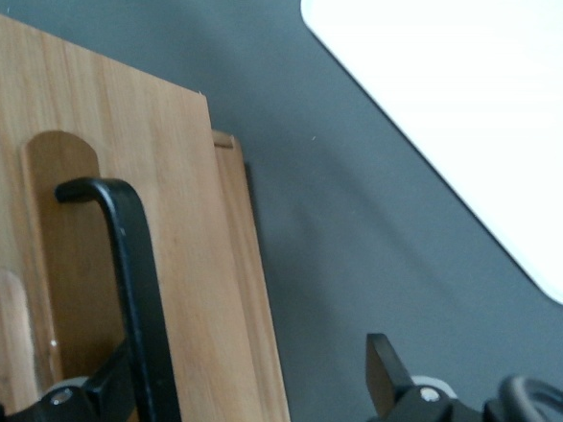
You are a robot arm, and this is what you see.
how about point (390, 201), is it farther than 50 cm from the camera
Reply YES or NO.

NO

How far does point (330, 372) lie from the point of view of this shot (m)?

The depth is 0.385 m.

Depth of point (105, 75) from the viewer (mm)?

Approximately 173 mm.

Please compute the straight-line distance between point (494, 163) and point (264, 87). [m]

Best guess: 0.236 m.

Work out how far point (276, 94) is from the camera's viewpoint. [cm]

It's 39.4 cm away.

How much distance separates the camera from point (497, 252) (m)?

0.311 m.

